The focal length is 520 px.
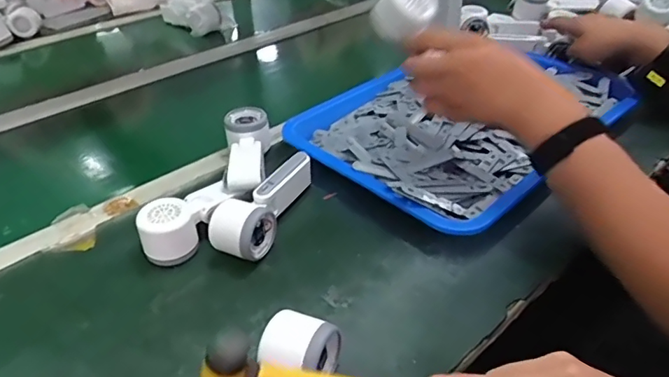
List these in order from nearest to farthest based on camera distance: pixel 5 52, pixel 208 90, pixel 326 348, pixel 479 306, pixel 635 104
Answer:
1. pixel 326 348
2. pixel 479 306
3. pixel 635 104
4. pixel 5 52
5. pixel 208 90

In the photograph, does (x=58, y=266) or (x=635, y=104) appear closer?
(x=58, y=266)

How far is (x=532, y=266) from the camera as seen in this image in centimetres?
55.0

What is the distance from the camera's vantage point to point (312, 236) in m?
0.605

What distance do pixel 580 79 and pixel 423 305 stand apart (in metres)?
0.522

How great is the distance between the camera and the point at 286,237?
1.971 feet

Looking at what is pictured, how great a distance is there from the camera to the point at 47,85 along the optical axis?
1244 mm

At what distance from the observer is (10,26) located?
1.153 meters

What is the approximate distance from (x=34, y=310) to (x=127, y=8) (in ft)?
3.218

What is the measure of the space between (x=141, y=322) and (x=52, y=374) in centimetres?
8.4

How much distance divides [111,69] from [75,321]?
113.6 cm

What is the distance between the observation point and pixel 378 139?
0.689m

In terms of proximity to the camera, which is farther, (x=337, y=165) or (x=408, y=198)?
(x=337, y=165)

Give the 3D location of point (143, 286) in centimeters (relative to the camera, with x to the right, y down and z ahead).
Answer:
(-20.2, 10.3, 55.1)

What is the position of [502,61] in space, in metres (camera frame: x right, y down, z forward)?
(0.167, -0.127, 0.520)

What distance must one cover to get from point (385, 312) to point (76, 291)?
32.4 centimetres

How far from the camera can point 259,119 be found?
710mm

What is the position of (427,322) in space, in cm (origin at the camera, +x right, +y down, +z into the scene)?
(8.8, 12.8, 49.6)

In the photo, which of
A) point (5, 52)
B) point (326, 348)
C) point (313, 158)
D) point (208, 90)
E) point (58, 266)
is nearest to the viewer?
point (326, 348)

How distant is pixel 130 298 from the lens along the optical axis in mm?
540

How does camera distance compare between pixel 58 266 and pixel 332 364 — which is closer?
pixel 332 364

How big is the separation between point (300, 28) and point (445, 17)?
0.385 meters

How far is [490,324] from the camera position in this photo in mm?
490
